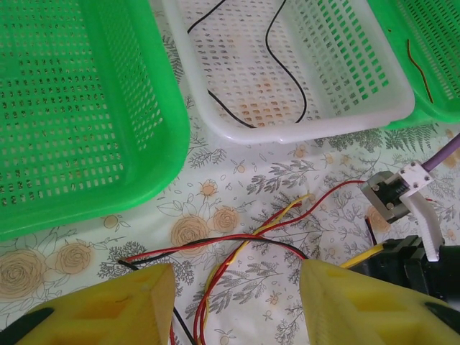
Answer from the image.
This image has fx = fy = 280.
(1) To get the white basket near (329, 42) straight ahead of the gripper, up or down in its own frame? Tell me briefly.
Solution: You'd move up.
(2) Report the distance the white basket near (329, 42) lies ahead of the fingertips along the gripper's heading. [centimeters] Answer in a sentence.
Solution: The gripper's remaining advance to be level with the white basket near (329, 42) is 37 cm.
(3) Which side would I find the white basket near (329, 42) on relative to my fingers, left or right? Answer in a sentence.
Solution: To line up with the white basket near (329, 42), the gripper must shift right.
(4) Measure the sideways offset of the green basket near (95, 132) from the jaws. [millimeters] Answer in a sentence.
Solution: The side offset from the fingertips to the green basket near (95, 132) works out to 143 mm to the left.
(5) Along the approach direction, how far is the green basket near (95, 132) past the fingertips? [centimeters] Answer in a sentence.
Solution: In the gripper's forward direction, the gap from the tips to the green basket near (95, 132) measures 20 cm.
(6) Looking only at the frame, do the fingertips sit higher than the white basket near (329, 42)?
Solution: No.
